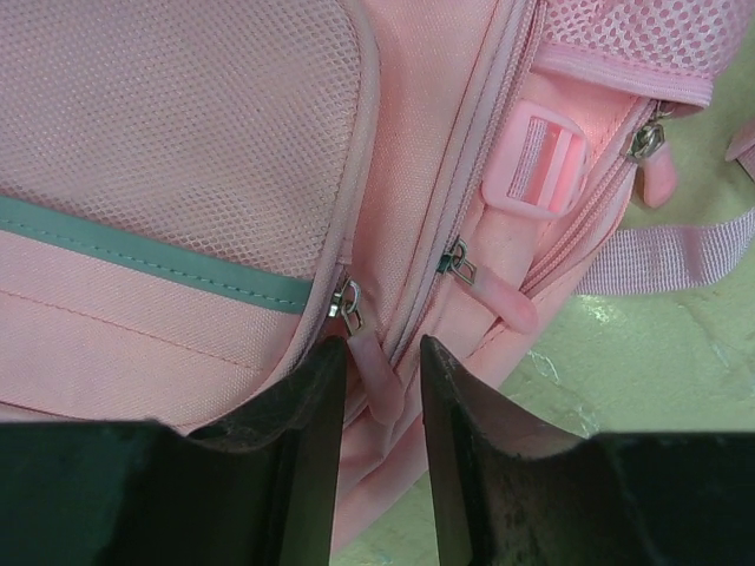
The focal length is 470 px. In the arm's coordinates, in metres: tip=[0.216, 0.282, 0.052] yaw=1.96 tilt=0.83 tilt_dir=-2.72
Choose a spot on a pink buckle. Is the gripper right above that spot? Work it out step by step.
Pink buckle: at (536, 171)
Spot straight below the gripper: (382, 346)
Gap right in the picture ≈ 0.049 m
Gap up in the picture ≈ 0.056 m
Picture right, in the arm's axes = (cos(yaw), sin(yaw)) = (cos(1.96), sin(1.96)) = (-0.379, 0.925)
Picture up, in the arm's axes = (-sin(yaw), cos(yaw)) = (-0.925, -0.379)
Move = gap right × picture right + gap up × picture up = 0.049 × (-0.379, 0.925) + 0.056 × (-0.925, -0.379) = (-0.070, 0.024) m
Goal = tip + move = (0.216, 0.282) + (-0.070, 0.024) = (0.146, 0.306) m
Distance to move = √((-0.070)² + 0.024²) = 0.074 m
Lined up (within 0.02 m)? 0.074 ≥ 0.02, so no
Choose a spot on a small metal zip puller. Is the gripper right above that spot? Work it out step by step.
Small metal zip puller: at (649, 150)
Spot straight below the gripper: (382, 346)
Gap right in the picture ≈ 0.091 m
Gap up in the picture ≈ 0.066 m
Picture right, in the arm's axes = (cos(yaw), sin(yaw)) = (cos(1.96), sin(1.96)) = (-0.379, 0.925)
Picture up, in the arm's axes = (-sin(yaw), cos(yaw)) = (-0.925, -0.379)
Move = gap right × picture right + gap up × picture up = 0.091 × (-0.379, 0.925) + 0.066 × (-0.925, -0.379) = (-0.096, 0.059) m
Goal = tip + move = (0.216, 0.282) + (-0.096, 0.059) = (0.120, 0.341) m
Distance to move = √((-0.096)² + 0.059²) = 0.113 m
Lined up (within 0.02 m)? 0.113 ≥ 0.02, so no
